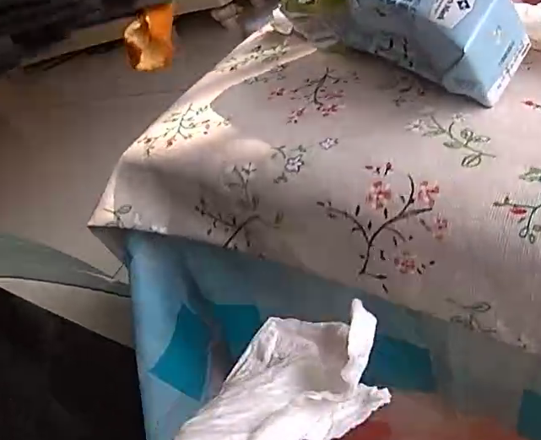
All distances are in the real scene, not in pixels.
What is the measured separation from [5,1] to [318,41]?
0.758 ft

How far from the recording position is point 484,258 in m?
0.16

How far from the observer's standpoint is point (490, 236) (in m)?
0.16

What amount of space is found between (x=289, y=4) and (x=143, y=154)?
0.11 m

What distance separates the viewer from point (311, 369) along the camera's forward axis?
0.409 feet

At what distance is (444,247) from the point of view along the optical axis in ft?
0.56

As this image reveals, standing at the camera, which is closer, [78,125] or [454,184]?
[454,184]

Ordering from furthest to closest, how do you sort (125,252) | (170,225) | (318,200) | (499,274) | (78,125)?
(78,125) → (125,252) → (170,225) → (318,200) → (499,274)

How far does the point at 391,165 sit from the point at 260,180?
5.6 centimetres

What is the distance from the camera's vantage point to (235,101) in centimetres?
28.0

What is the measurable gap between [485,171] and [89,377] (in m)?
0.27

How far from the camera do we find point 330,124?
0.764 feet

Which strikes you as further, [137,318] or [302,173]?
[137,318]

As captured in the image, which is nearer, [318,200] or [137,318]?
[318,200]

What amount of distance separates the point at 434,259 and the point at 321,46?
178mm

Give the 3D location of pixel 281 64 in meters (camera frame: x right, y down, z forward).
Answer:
(0.009, -0.093, 0.301)

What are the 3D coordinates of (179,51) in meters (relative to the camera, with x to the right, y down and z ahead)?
(-0.285, -0.589, 1.709)

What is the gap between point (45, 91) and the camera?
206.2 centimetres

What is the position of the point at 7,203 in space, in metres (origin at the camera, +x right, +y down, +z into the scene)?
(-0.782, -0.086, 1.438)

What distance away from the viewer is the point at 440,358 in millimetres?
223

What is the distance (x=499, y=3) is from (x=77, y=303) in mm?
439

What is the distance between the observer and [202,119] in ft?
0.90

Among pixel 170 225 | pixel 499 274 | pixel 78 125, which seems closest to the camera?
pixel 499 274
